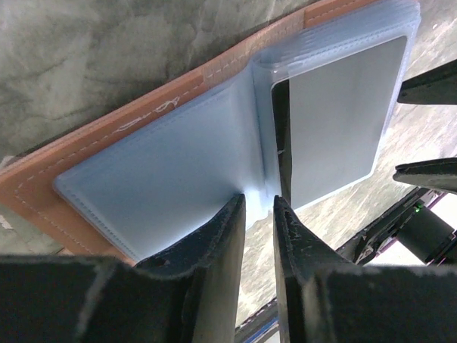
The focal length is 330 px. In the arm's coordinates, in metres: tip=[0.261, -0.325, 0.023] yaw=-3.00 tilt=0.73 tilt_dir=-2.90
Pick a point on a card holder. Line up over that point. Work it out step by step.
Card holder: pixel (151, 187)
Where the gripper would land: (257, 199)
Offset right in the image ≈ -0.040 m
Offset up in the image ≈ 0.041 m
Image right, in the arm's axes = (cos(yaw), sin(yaw)) = (cos(-3.00), sin(-3.00)) = (-0.990, -0.141)
Image up, in the arm's axes = (-sin(yaw), cos(yaw)) = (0.141, -0.990)
Move = offset right * image right + offset up * image up = -0.040 * (-0.990, -0.141) + 0.041 * (0.141, -0.990) = (0.045, -0.035) m
Goal = tip + move = (0.261, -0.325) + (0.045, -0.035) = (0.306, -0.360) m
Distance to move = sqrt(0.045^2 + (-0.035)^2) = 0.057 m
Lined up before moving (within 0.02 m)? 0.057 >= 0.02, so no
